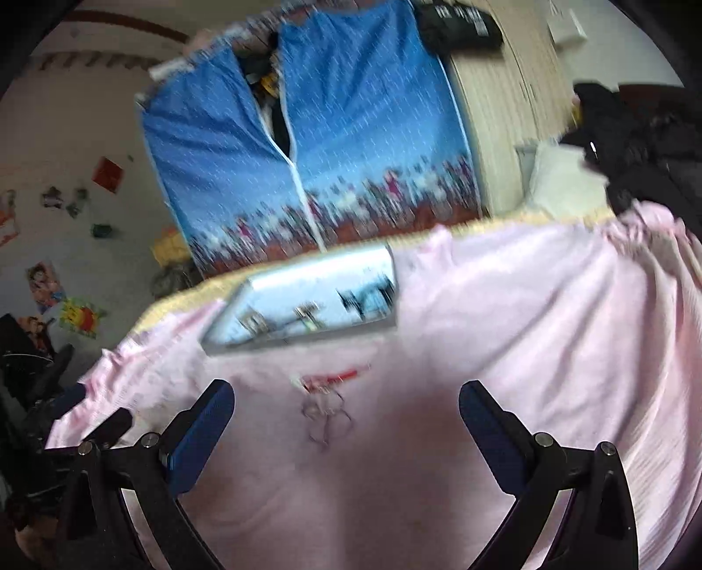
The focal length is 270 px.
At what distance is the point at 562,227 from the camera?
1.277 ft

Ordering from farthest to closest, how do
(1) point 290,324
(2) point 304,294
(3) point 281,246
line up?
(3) point 281,246
(2) point 304,294
(1) point 290,324

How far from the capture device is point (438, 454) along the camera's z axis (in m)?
0.181

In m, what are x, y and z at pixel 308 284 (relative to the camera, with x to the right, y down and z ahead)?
(-0.079, -0.044, 0.553)

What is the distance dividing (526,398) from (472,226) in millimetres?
585

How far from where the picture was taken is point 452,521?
12.8 cm

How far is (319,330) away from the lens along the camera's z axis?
1.207ft

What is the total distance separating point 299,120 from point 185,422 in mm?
1241

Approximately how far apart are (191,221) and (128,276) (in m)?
1.313

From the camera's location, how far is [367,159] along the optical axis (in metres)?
0.996

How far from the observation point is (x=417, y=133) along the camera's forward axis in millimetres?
919

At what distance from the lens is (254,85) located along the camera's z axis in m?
0.891

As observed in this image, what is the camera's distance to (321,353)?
358mm

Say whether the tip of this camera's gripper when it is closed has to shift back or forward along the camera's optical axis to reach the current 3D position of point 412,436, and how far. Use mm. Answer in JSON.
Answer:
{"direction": "forward", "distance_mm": 74}

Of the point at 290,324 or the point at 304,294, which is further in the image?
the point at 304,294

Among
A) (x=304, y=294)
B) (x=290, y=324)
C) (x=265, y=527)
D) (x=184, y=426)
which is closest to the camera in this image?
(x=184, y=426)

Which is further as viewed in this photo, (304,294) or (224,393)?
(304,294)

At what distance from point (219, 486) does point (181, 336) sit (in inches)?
15.62

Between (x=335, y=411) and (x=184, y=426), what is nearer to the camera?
(x=184, y=426)

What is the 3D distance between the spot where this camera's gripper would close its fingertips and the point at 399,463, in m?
0.112

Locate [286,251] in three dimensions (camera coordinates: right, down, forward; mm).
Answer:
(-291, -260, 1263)

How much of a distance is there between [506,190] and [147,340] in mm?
1488

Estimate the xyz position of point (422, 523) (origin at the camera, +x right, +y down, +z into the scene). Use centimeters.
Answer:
(5.2, 15.0, 13.5)

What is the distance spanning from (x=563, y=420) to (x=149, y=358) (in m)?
0.633

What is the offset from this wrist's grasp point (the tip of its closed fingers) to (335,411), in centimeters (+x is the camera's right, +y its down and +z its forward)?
(-1.2, 7.1, 13.1)

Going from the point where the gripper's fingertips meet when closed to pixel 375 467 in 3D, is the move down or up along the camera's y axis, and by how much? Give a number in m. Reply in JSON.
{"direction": "down", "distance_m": 0.093}

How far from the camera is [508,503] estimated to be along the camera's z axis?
12.1 cm
